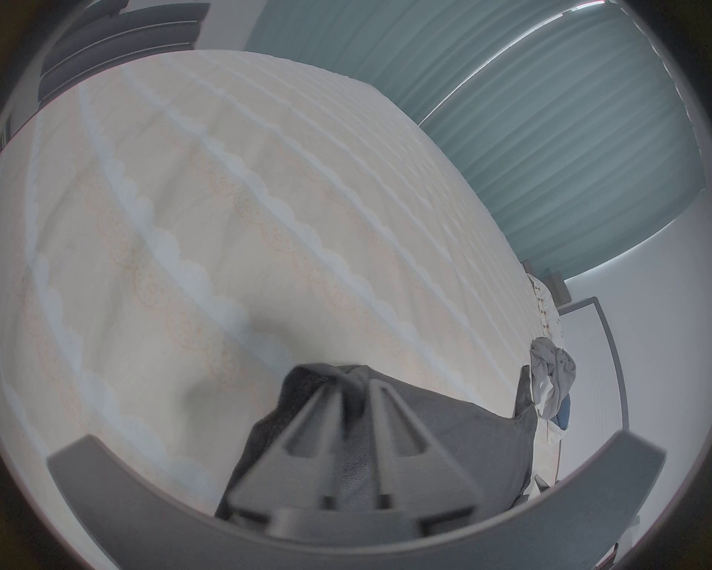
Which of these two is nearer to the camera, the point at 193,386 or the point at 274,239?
the point at 193,386

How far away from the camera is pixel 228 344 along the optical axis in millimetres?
86

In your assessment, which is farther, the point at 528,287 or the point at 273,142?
the point at 528,287

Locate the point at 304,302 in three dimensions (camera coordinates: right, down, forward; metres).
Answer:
(-0.032, 0.011, 0.119)

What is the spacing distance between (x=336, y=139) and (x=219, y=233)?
0.719ft

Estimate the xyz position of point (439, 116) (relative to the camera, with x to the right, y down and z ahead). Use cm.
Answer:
(52.6, -103.7, 88.5)

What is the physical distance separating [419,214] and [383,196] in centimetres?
7.4

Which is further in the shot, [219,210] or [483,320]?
[483,320]

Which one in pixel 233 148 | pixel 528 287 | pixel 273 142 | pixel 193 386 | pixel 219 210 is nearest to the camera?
pixel 193 386

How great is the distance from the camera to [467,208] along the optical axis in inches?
20.57

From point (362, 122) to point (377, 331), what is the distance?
0.406 metres

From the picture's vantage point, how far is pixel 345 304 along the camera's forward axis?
0.136m

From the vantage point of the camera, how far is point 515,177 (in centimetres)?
92.2

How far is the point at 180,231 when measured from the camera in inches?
3.43

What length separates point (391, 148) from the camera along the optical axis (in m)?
0.336

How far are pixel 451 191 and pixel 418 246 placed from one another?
0.394 m

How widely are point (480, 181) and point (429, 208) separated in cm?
117.1

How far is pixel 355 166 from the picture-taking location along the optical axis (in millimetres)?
220

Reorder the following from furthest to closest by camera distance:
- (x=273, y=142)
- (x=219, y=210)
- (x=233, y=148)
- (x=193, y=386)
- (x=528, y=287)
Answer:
(x=528, y=287)
(x=273, y=142)
(x=233, y=148)
(x=219, y=210)
(x=193, y=386)

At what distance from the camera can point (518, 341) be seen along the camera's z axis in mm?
379

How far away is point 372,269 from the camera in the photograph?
16.5cm

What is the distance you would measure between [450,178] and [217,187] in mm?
696

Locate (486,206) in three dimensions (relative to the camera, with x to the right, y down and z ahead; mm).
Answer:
(936, -561, 1141)
